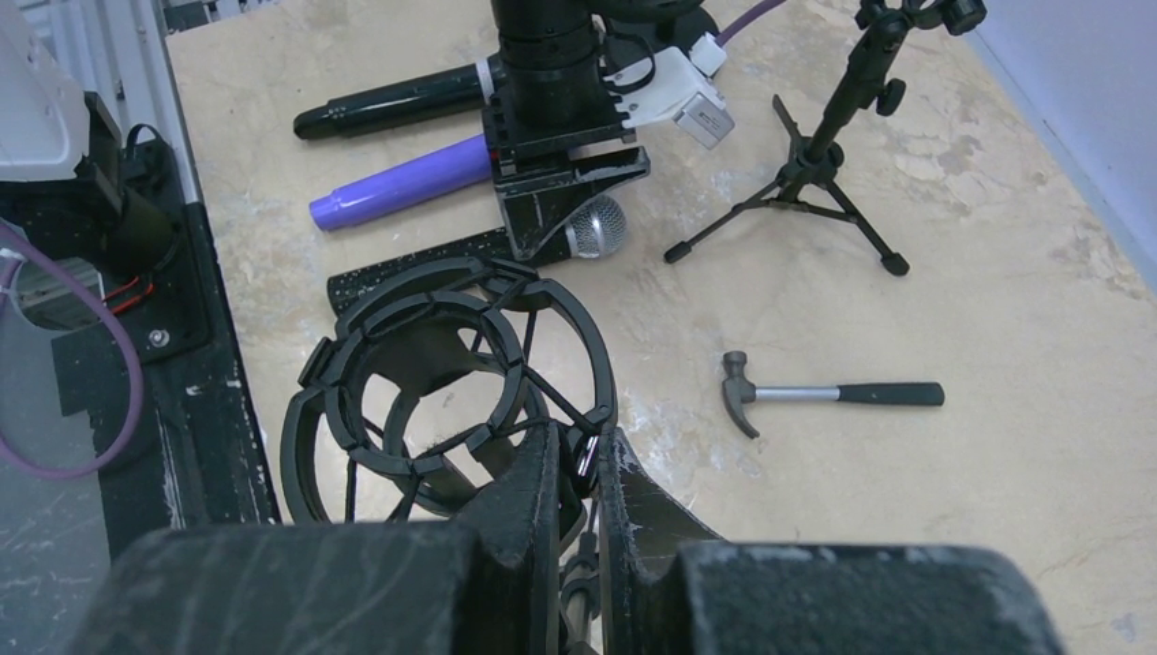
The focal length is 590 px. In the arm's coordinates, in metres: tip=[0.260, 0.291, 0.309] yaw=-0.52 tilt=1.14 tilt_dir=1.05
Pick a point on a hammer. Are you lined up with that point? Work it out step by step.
Hammer: at (921, 395)
Going straight down, the gripper lands at: (582, 505)
Gap right in the picture ~ 0.254 m
Gap up in the picture ~ 0.078 m
Picture right, in the arm's axes = (cos(yaw), sin(yaw)) = (cos(-0.52), sin(-0.52)) = (0.868, -0.497)
Picture up, in the arm's axes = (-sin(yaw), cos(yaw)) = (0.497, 0.868)
Move = gap right * picture right + gap up * picture up = 0.254 * (0.868, -0.497) + 0.078 * (0.497, 0.868) = (0.259, -0.059) m
Goal = tip + move = (0.260, 0.291) + (0.259, -0.059) = (0.519, 0.232) m
Distance to move = sqrt(0.259**2 + (-0.059)**2) = 0.266 m
Lined up (within 0.02 m)? 0.266 >= 0.02, so no
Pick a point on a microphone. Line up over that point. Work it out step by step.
Microphone: at (592, 235)
Going straight down, the gripper lands at: (582, 505)
Gap right in the picture ~ 0.007 m
Gap up in the picture ~ 0.194 m
Picture right, in the arm's axes = (cos(yaw), sin(yaw)) = (cos(-0.52), sin(-0.52)) = (0.868, -0.497)
Picture up, in the arm's axes = (-sin(yaw), cos(yaw)) = (0.497, 0.868)
Move = gap right * picture right + gap up * picture up = 0.007 * (0.868, -0.497) + 0.194 * (0.497, 0.868) = (0.102, 0.165) m
Goal = tip + move = (0.260, 0.291) + (0.102, 0.165) = (0.362, 0.456) m
Distance to move = sqrt(0.102**2 + 0.165**2) = 0.194 m
Lined up to begin with (within 0.02 m)? 0.194 >= 0.02, so no
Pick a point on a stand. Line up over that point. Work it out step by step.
Stand: at (813, 164)
Going straight down, the gripper lands at: (582, 505)
Gap right in the picture ~ 0.167 m
Gap up in the picture ~ 0.234 m
Picture right, in the arm's axes = (cos(yaw), sin(yaw)) = (cos(-0.52), sin(-0.52)) = (0.868, -0.497)
Picture up, in the arm's axes = (-sin(yaw), cos(yaw)) = (0.497, 0.868)
Move = gap right * picture right + gap up * picture up = 0.167 * (0.868, -0.497) + 0.234 * (0.497, 0.868) = (0.261, 0.120) m
Goal = tip + move = (0.260, 0.291) + (0.261, 0.120) = (0.521, 0.411) m
Distance to move = sqrt(0.261**2 + 0.120**2) = 0.287 m
Lined up to begin with (within 0.02 m)? 0.287 >= 0.02, so no
